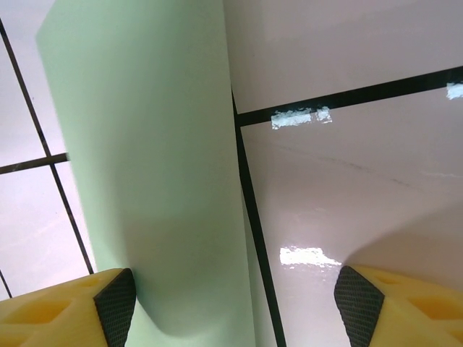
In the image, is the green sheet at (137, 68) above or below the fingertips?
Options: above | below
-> above
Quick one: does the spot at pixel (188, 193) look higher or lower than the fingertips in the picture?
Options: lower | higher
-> higher
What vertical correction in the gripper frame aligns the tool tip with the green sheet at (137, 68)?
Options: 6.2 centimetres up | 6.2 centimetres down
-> 6.2 centimetres up
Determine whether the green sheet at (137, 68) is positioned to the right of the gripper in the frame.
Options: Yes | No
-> No
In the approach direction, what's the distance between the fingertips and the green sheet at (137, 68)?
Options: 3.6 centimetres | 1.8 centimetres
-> 3.6 centimetres
